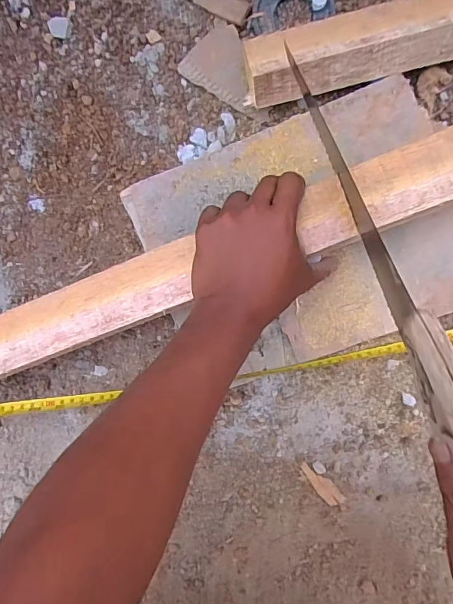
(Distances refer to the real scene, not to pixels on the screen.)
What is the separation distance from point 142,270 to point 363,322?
0.23m

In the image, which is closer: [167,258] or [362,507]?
[167,258]

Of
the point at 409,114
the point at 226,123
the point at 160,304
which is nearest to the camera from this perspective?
the point at 160,304

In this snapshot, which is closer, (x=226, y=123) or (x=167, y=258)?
(x=167, y=258)

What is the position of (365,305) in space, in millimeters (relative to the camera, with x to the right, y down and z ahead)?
(142, 4, 447)

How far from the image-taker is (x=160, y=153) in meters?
0.49

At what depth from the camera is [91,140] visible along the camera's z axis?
0.50 metres

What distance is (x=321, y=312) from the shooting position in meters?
0.45

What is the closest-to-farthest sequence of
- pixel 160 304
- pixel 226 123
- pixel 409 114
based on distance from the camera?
pixel 160 304, pixel 409 114, pixel 226 123

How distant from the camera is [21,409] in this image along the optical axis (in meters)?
0.42

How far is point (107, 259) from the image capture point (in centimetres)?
49.3

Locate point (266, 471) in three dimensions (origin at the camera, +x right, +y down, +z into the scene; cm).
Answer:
(4.4, 18.7, 47.3)

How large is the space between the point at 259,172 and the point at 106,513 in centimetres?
36.6

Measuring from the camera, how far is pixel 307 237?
1.217 feet

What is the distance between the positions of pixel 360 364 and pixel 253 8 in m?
0.39

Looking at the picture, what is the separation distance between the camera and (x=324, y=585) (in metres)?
0.47

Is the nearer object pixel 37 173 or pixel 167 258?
pixel 167 258

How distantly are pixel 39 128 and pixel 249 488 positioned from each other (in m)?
0.47

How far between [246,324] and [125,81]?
332mm

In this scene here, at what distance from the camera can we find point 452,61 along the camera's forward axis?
0.46 meters

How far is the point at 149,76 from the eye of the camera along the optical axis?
0.49m

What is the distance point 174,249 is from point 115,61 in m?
0.26

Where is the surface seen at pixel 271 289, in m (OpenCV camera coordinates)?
(0.036, -0.010, 0.347)
